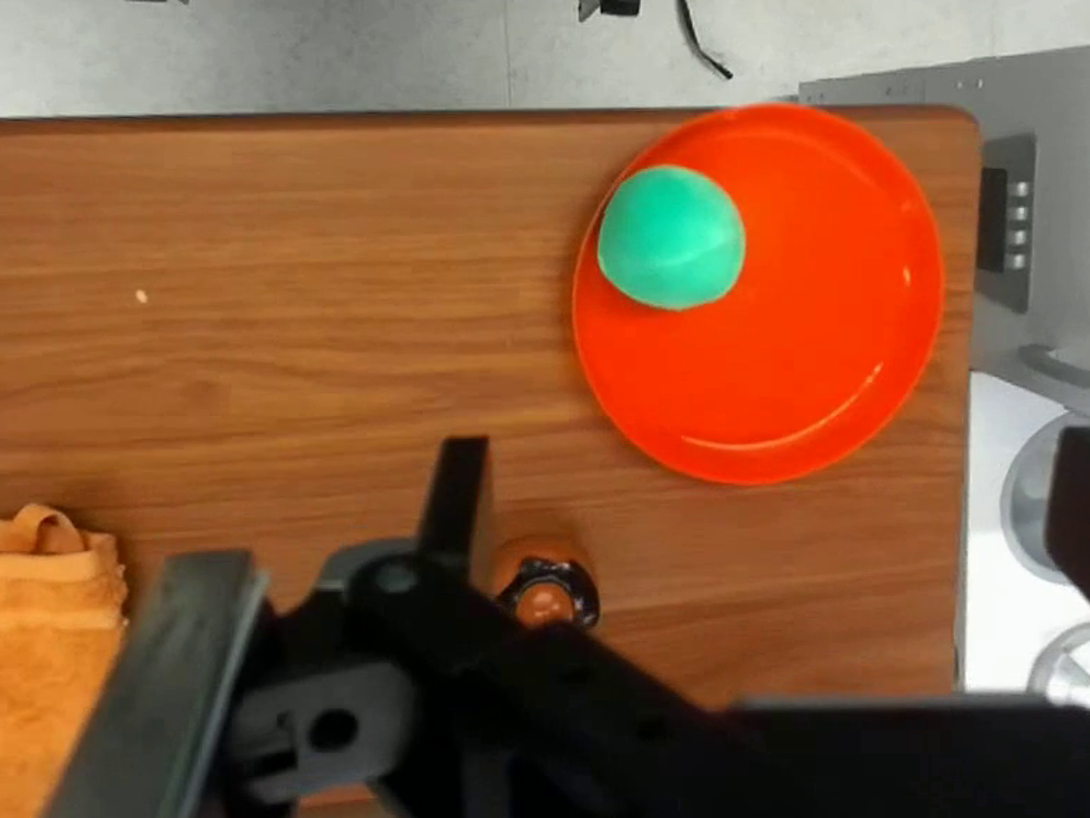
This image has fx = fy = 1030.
The donut at (548, 583) and the ball at (670, 236) sit about 0.185 meters from each other.
From the image, the width of the ball is estimated at 0.065 meters.
From the viewpoint of this photo, the donut is 0.510 meters away.
The range from the camera to the ball is 0.444 meters.
